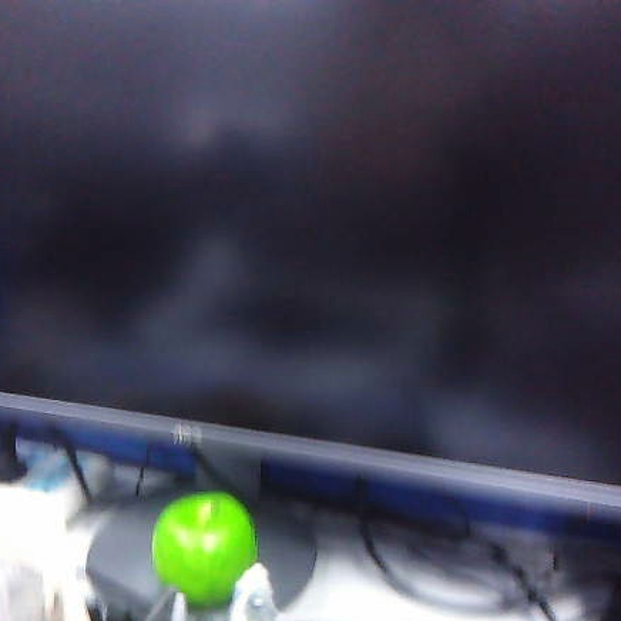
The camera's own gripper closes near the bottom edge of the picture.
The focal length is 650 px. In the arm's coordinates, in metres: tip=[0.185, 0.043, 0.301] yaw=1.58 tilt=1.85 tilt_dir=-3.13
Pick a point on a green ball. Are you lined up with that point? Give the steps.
Green ball: at (205, 544)
Going straight down, the gripper lands: below the picture
Error right in the picture ≈ -0.038 m
Error up in the picture ≈ 0.328 m
Picture right, in the arm's axes = (cos(yaw), sin(yaw)) = (cos(1.58), sin(1.58)) = (-0.009, 1.000)
Picture up, in the arm's axes = (-sin(yaw), cos(yaw)) = (-1.000, -0.009)
Move = error right × picture right + error up × picture up = -0.038 × (-0.009, 1.000) + 0.328 × (-1.000, -0.009) = (-0.328, -0.041) m
New position = tip + move = (0.185, 0.043) + (-0.328, -0.041) = (-0.143, 0.002) m
Length of the move = √((-0.328)² + (-0.041)²) = 0.331 m
Lined up (within 0.02 m)? 0.331 ≥ 0.02, so no
